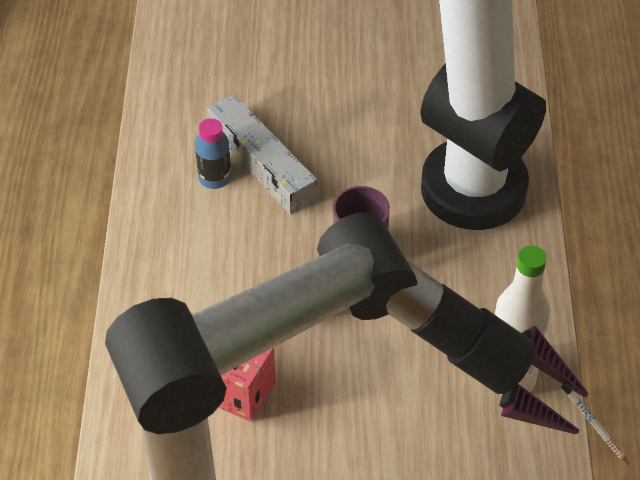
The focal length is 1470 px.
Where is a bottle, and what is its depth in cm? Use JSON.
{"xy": [212, 155], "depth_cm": 188.3}
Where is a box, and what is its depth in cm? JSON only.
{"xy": [265, 155], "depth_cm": 191.5}
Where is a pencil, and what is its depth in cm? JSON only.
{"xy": [594, 422], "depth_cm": 143.5}
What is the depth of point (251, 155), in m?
1.918
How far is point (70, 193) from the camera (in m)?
3.099
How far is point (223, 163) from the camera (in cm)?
190.2
